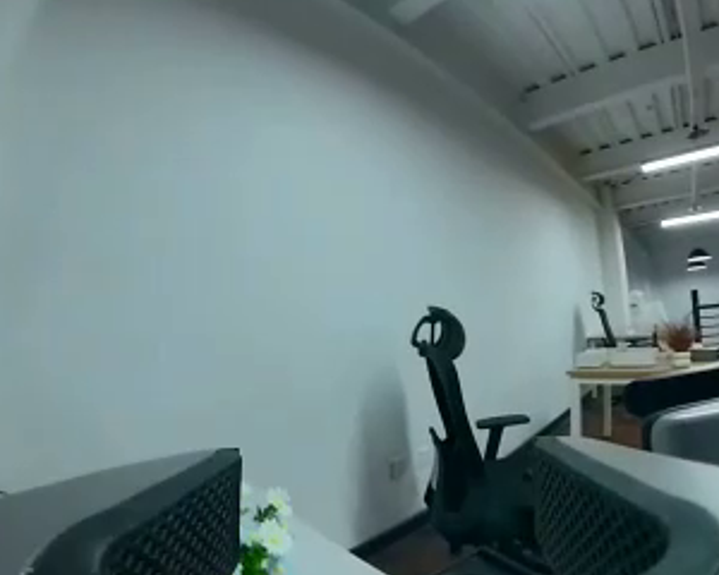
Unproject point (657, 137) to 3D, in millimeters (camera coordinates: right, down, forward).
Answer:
(3025, -1476, 2808)

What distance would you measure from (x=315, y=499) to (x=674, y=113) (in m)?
4.074

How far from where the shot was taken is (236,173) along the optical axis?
1.172m

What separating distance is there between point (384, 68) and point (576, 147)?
108.23 inches

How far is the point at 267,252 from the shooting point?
123.8 centimetres

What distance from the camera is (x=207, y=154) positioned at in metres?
1.109

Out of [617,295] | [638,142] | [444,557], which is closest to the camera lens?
[444,557]

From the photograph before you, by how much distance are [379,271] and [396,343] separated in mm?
333

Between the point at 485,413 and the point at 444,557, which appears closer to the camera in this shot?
the point at 444,557

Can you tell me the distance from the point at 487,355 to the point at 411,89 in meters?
1.606

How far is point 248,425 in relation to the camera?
3.783 feet

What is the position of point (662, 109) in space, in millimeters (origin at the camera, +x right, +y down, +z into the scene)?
(2742, -1575, 2416)

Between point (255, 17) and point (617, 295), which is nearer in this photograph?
point (255, 17)

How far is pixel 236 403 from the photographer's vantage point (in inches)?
44.64

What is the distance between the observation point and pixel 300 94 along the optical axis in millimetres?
1346

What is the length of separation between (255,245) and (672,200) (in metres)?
5.408

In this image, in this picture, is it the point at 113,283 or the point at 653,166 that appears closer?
the point at 113,283

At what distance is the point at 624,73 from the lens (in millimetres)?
1911

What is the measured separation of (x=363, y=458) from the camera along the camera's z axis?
1.442 m

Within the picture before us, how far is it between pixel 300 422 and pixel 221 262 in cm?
63.5

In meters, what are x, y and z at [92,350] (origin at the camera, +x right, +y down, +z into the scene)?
(-0.742, 0.187, 0.879)

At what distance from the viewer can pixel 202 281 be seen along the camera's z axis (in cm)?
109.2

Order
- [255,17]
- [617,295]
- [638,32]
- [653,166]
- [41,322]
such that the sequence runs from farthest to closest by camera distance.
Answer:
[617,295]
[653,166]
[638,32]
[255,17]
[41,322]
